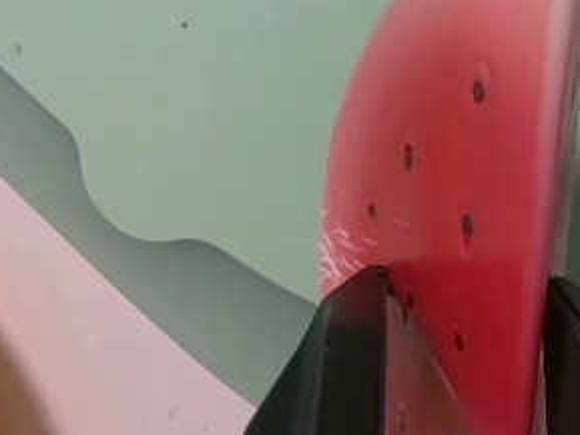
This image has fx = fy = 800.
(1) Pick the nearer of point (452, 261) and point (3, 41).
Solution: point (452, 261)
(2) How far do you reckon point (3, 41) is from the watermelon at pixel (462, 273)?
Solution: 0.148 meters
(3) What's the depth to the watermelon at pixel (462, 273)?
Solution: 0.105 meters
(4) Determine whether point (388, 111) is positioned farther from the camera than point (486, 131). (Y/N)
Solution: Y
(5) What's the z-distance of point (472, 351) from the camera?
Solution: 0.104 meters
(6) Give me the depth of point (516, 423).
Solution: 0.096 meters
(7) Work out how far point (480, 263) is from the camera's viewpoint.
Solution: 0.100 meters
